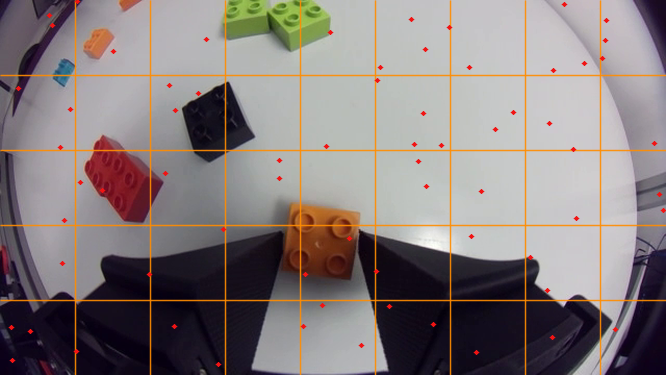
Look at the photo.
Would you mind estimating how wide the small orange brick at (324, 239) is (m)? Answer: 0.031 metres
